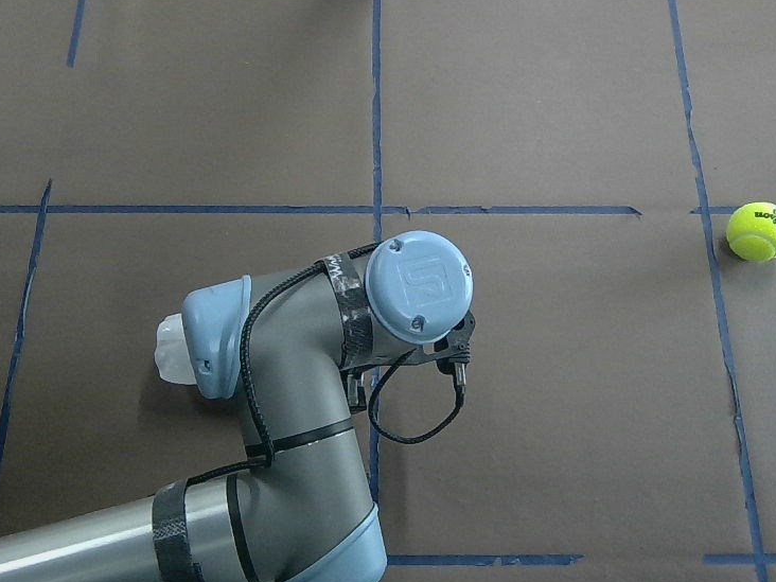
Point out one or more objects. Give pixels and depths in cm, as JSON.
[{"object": "clear tennis ball can", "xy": [171, 354], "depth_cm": 76.6}, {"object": "yellow tennis ball", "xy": [760, 232], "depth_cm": 82.5}]
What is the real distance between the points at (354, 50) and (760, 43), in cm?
54.1
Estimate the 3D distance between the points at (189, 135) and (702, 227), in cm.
64.2
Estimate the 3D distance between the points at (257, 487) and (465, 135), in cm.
59.0
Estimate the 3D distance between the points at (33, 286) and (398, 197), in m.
0.438
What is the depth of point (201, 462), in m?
0.791
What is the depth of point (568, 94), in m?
0.964
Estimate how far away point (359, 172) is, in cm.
91.9
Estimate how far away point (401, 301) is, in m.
0.490
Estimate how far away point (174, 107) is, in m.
0.945
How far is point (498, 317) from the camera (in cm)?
85.2
